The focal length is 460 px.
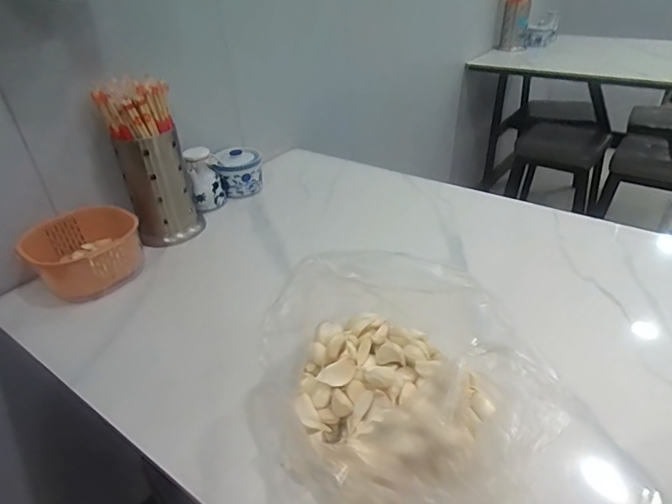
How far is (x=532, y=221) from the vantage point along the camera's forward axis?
76.8cm

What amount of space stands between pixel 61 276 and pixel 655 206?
2.59 meters

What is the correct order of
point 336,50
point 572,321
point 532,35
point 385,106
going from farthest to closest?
point 532,35 → point 385,106 → point 336,50 → point 572,321

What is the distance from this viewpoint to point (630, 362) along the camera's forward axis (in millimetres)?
505

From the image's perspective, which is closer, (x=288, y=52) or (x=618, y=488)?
(x=618, y=488)

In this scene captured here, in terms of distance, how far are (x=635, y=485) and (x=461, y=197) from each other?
1.782 ft

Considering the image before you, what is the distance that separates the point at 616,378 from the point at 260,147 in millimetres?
787

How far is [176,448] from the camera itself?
45.0 cm

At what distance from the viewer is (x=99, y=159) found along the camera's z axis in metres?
0.73

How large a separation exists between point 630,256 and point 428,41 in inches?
40.06

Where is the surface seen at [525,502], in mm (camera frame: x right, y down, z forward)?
(160, 212, 386)

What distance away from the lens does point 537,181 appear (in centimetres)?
220.5

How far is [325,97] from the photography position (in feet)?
3.79

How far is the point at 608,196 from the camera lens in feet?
6.26

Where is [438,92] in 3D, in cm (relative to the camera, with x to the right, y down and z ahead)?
(35.6, -55.4, 158.4)

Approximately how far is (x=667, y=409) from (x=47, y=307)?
76.2cm

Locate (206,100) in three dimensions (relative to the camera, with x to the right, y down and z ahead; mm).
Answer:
(-243, -285, 859)

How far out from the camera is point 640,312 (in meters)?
0.58

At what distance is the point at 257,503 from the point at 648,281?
0.58m

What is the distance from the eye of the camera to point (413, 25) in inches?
53.41

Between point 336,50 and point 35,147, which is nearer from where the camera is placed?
point 35,147

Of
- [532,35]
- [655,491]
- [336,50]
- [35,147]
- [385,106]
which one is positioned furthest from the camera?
[532,35]

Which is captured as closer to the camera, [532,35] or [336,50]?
[336,50]
